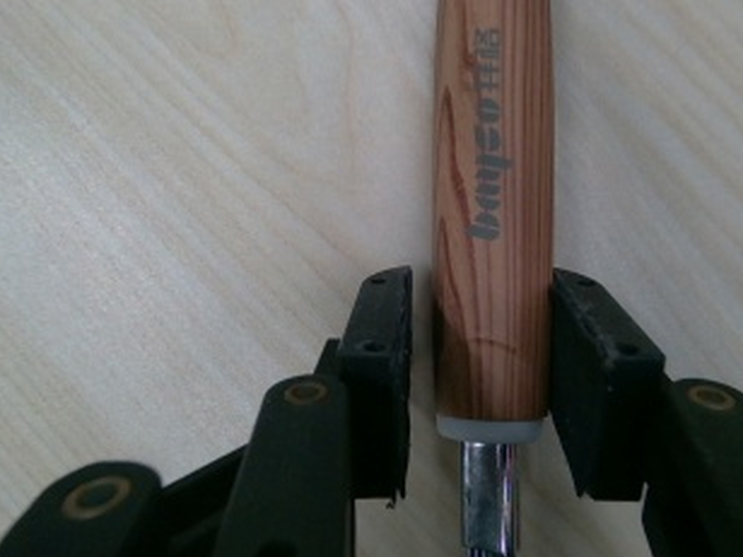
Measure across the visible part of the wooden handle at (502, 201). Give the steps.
Real size ≈ 1.9 cm
Opposite edges: (435, 201), (551, 201)
Size in pixels = 551 - 435 = 116 px
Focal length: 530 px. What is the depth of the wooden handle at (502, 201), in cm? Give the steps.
Distance = focal length * real size / size in pixels = 530 * 1.9 / 116 = 8.7 cm
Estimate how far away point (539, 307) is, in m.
0.086
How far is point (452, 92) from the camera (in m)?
0.088
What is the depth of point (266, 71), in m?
0.113
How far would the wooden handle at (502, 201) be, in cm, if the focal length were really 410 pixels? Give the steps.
Distance = focal length * real size / size in pixels = 410 * 1.9 / 116 = 6.7 cm
